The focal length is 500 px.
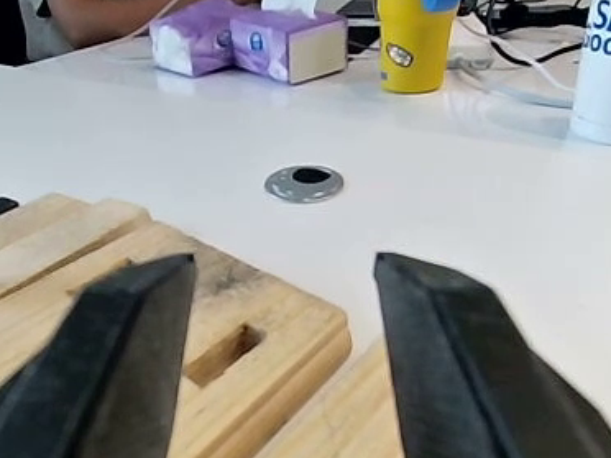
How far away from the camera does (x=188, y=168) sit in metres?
0.40

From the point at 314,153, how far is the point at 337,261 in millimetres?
158

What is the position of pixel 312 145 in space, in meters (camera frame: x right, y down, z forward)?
(0.006, -0.071, 0.432)

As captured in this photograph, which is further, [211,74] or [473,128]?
[211,74]

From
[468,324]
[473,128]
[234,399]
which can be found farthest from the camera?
[473,128]

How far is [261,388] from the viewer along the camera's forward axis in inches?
6.89

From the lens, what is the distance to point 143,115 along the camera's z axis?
0.52 m

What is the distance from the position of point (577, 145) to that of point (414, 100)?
165mm

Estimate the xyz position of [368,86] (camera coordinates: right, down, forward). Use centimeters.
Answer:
(7.0, -16.1, 57.8)

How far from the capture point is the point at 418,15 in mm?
503

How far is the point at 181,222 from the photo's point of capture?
0.33 m

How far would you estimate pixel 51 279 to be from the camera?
0.785 feet

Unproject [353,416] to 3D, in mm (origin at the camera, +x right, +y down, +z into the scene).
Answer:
(16, 63, 167)

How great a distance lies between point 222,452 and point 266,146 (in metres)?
0.31

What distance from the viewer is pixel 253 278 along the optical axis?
0.756ft

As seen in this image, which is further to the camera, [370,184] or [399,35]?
[399,35]

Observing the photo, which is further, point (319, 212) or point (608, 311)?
point (319, 212)

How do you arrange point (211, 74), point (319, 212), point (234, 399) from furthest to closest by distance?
point (211, 74) > point (319, 212) > point (234, 399)

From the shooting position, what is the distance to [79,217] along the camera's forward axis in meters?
0.29

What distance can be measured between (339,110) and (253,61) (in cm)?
17.8

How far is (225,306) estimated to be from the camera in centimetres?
21.5

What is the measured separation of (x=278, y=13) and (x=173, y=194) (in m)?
0.35

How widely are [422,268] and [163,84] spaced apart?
1.942 feet
